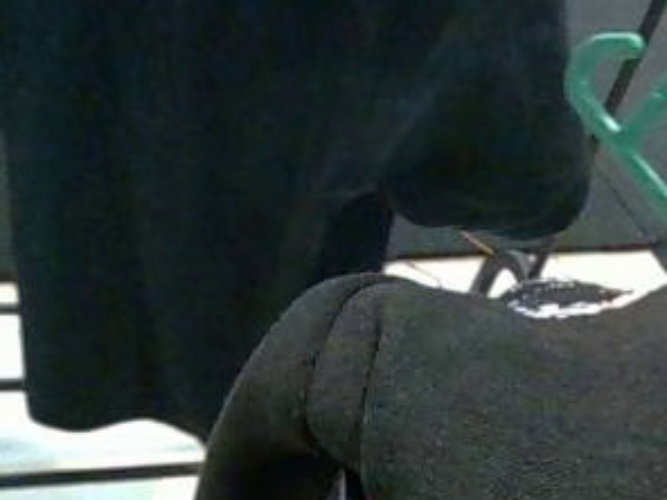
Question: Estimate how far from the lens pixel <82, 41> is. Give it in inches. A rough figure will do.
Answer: Its depth is about 21 in.

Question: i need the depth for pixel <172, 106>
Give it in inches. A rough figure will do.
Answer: 21 in from the camera.

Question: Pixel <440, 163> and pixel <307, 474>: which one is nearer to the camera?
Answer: Pixel <307, 474> is closer.

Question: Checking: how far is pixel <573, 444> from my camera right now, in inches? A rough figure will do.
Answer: 3 in from the camera.

